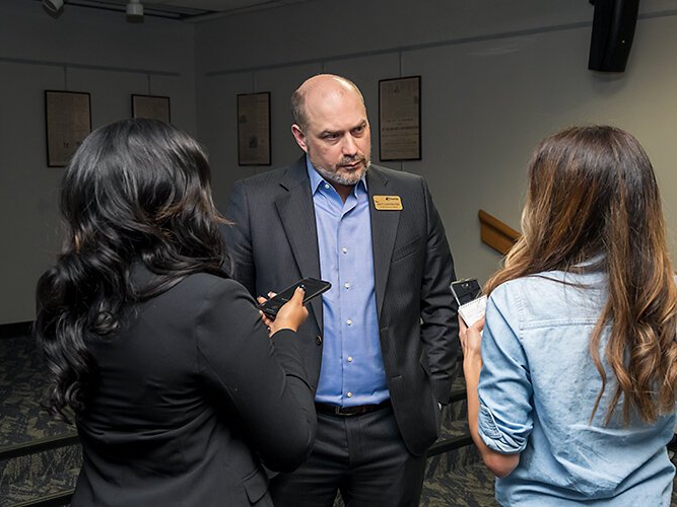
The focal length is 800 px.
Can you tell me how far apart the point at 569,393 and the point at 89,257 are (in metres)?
0.80

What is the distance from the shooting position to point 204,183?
1.32 metres

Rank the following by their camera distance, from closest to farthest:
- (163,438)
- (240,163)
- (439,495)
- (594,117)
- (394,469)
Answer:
(163,438) < (394,469) < (439,495) < (594,117) < (240,163)

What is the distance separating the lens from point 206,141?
7555 mm

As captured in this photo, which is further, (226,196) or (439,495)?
(226,196)

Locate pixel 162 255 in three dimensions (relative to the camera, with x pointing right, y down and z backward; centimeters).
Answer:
(-27, 0, -125)

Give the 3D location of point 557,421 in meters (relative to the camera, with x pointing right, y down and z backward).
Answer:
(0.37, 0.28, -1.33)

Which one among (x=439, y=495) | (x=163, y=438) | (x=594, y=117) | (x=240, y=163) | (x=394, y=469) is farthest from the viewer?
(x=240, y=163)

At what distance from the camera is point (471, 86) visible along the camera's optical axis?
547cm

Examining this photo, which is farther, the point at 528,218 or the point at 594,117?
the point at 594,117

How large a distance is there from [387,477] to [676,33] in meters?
3.45

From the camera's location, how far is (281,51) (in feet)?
22.0

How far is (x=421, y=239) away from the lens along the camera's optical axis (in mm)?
2236

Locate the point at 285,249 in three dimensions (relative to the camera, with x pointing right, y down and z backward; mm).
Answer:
(-141, -10, -2144)

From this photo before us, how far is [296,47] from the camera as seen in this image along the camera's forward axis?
6.58m

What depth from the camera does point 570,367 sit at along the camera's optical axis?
1313mm

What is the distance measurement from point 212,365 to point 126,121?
428 millimetres

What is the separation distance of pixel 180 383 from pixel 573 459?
661 millimetres

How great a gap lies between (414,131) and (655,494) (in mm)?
4667

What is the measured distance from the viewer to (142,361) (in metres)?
1.23

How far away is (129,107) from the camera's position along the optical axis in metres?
7.17

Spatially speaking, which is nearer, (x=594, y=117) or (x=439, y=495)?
(x=439, y=495)

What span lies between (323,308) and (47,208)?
5143mm
